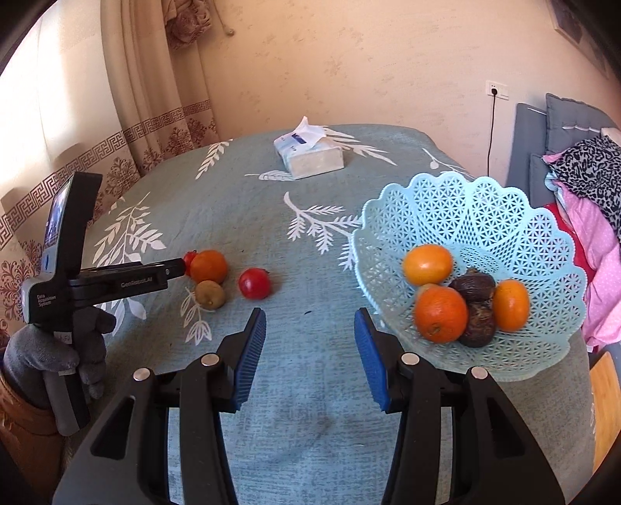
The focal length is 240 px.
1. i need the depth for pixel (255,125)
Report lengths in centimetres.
I'd say 104.6 cm.
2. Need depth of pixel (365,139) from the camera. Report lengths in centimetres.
About 46.8 cm.
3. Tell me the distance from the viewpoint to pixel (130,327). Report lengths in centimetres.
19.8 cm.
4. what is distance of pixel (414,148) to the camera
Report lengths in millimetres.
It's about 422 mm away.
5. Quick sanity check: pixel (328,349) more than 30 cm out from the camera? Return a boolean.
False
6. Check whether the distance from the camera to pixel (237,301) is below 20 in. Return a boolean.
True
